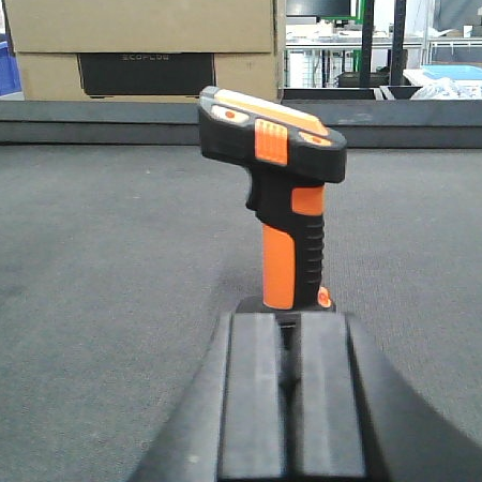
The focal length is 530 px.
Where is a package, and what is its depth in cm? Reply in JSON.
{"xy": [154, 36], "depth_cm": 94.7}
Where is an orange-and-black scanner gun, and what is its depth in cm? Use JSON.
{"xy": [290, 154], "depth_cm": 34.1}
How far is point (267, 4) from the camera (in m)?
0.926
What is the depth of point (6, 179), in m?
0.806
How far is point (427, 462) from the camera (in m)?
0.072
